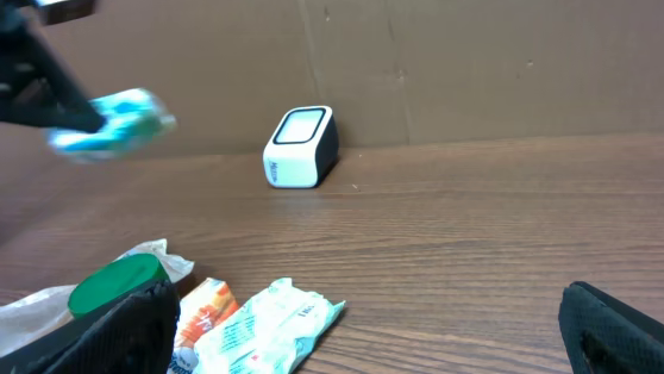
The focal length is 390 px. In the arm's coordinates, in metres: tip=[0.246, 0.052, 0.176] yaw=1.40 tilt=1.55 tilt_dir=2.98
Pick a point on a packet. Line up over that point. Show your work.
Packet: at (116, 124)
Going straight down, the gripper lands: below the image
Offset right in the image ≈ -0.216 m
Offset up in the image ≈ 0.215 m
Image right, in the arm's axes = (cos(yaw), sin(yaw)) = (cos(1.40), sin(1.40)) = (0.170, 0.985)
Image up, in the arm's axes = (-sin(yaw), cos(yaw)) = (-0.985, 0.170)
Move = offset right * image right + offset up * image up = -0.216 * (0.170, 0.985) + 0.215 * (-0.985, 0.170) = (-0.248, -0.176) m
Goal = tip + move = (0.246, 0.052) + (-0.248, -0.176) = (-0.002, -0.124) m
Length of the move = sqrt((-0.248)^2 + (-0.176)^2) = 0.304 m
Lined up before the move (within 0.02 m)? 0.304 >= 0.02, so no
